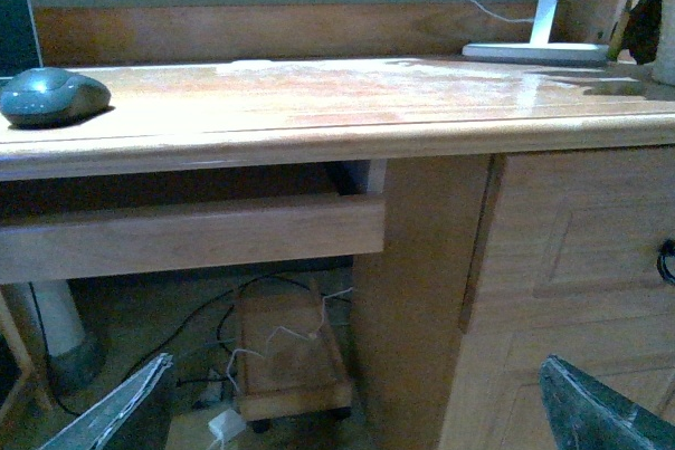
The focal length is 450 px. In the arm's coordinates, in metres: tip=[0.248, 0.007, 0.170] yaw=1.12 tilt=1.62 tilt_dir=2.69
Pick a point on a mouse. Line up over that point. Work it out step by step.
Mouse: at (45, 96)
Where the gripper would land: (352, 404)
Error right in the picture ≈ -0.206 m
Error up in the picture ≈ 0.263 m
Picture right, in the arm's axes = (cos(yaw), sin(yaw)) = (cos(1.12), sin(1.12)) = (0.436, 0.900)
Picture up, in the arm's axes = (-sin(yaw), cos(yaw)) = (-0.900, 0.436)
Move = error right * picture right + error up * picture up = -0.206 * (0.436, 0.900) + 0.263 * (-0.900, 0.436) = (-0.327, -0.071) m
New position = tip + move = (0.248, 0.007) + (-0.327, -0.071) = (-0.079, -0.064) m
Distance to move = sqrt((-0.327)^2 + (-0.071)^2) = 0.335 m
Lined up to begin with (within 0.02 m)? 0.335 >= 0.02, so no
